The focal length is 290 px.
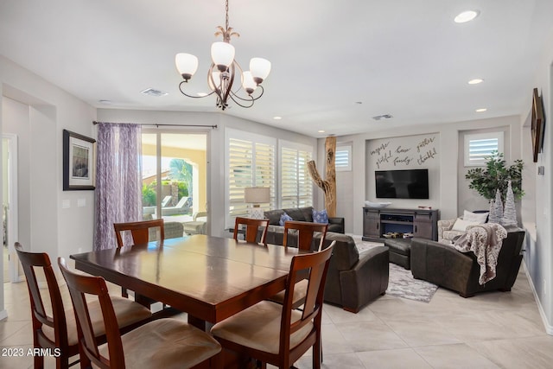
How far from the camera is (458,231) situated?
18.0 feet

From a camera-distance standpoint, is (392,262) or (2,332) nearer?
(2,332)

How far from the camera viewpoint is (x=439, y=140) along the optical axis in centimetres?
650

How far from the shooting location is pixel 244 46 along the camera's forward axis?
2.82m

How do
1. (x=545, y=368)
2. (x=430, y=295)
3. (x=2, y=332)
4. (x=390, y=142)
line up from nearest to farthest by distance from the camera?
(x=545, y=368) → (x=2, y=332) → (x=430, y=295) → (x=390, y=142)

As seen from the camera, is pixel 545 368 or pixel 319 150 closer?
pixel 545 368

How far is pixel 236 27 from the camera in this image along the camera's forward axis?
8.13 ft

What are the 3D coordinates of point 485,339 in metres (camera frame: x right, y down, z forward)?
(1.86, 1.38, 2.62)

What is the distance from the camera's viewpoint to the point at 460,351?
2428 millimetres

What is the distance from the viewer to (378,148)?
7426 mm

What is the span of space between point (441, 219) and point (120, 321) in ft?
21.3

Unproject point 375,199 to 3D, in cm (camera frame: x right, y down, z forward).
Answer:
(250, 37, 743)

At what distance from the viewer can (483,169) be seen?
19.7 feet

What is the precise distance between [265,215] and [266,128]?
2.11m

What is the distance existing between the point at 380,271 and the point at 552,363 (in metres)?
1.56

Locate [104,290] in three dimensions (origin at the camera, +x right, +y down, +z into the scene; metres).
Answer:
(-0.69, 0.43, 1.18)

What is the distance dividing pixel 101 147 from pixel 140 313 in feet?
12.5

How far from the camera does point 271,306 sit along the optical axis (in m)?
1.97

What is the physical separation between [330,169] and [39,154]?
18.9ft

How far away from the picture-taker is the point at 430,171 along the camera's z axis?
6668 millimetres

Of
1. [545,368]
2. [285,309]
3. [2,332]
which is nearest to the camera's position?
[285,309]

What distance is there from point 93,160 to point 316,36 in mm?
4082

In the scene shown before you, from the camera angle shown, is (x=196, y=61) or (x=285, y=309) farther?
(x=196, y=61)
